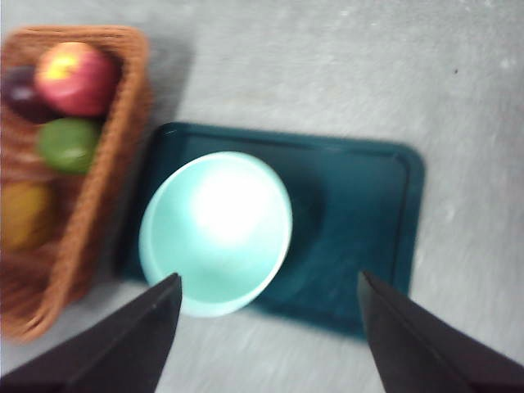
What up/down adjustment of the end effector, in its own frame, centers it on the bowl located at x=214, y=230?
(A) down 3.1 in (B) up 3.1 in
(A)

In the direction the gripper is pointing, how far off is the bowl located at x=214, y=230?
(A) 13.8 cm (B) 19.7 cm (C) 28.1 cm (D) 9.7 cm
(B)

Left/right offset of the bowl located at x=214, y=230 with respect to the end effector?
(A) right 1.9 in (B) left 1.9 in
(B)

